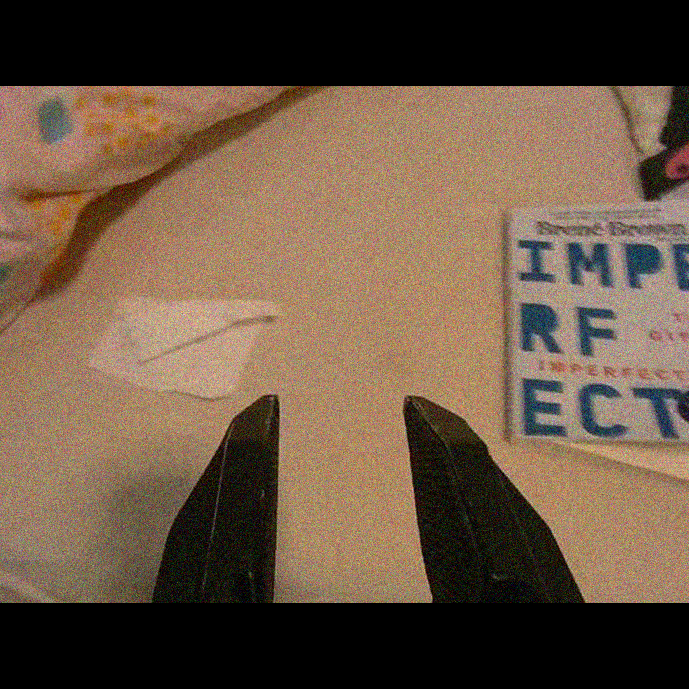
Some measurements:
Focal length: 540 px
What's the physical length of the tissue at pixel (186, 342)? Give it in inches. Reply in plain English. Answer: I make the tissue at pixel (186, 342) about 4.1 inches.
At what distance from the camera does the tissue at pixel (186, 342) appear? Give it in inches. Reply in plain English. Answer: Roughly 13.8 inches.
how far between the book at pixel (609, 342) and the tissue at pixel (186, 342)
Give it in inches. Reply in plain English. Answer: About 10.7 inches.
